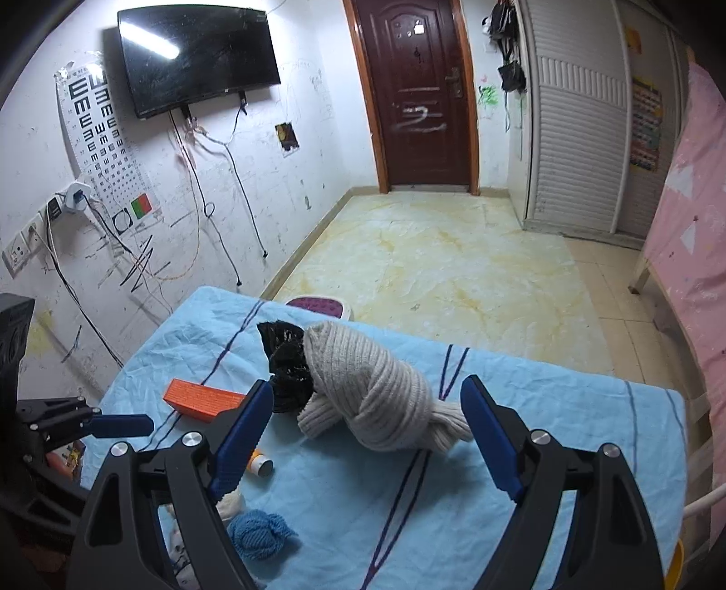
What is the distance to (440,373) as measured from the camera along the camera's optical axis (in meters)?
0.198

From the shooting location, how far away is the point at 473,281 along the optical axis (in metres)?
1.388

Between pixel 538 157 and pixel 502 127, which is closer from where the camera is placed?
pixel 538 157

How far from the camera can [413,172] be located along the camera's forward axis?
2.263 meters

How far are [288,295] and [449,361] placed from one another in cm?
143.4

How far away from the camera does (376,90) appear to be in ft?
5.836

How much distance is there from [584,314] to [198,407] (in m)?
1.531

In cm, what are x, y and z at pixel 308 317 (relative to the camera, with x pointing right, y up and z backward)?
(-5.4, -0.8, -26.4)

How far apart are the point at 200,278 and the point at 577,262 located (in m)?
2.069

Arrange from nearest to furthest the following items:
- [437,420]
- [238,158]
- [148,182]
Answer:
[437,420]
[148,182]
[238,158]

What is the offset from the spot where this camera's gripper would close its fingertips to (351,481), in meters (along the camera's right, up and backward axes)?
(-0.010, -0.072, -0.023)

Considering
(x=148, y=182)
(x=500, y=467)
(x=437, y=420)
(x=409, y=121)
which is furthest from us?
(x=409, y=121)

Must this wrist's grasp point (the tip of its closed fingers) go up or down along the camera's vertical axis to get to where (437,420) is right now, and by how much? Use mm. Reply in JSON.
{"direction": "down", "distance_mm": 22}

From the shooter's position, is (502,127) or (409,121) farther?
(409,121)

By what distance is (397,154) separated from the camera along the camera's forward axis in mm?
2176

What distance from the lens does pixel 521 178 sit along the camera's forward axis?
1583 millimetres

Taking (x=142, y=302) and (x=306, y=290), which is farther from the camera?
(x=306, y=290)

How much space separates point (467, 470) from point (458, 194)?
2.471 meters

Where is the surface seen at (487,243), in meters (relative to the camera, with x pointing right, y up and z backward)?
(0.777, 0.416, -1.612)

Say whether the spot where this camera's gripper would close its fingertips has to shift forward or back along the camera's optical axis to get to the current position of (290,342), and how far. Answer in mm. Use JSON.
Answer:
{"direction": "forward", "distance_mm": 58}

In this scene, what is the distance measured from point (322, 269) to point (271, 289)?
0.338 meters

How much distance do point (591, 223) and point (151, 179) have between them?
2.517 meters

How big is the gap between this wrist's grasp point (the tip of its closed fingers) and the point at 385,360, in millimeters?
16

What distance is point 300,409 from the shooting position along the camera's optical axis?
0.195 meters

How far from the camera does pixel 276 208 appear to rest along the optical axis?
1481 millimetres

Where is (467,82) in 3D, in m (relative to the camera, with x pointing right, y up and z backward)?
(0.786, 1.744, -1.500)

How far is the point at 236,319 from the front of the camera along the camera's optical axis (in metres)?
0.280
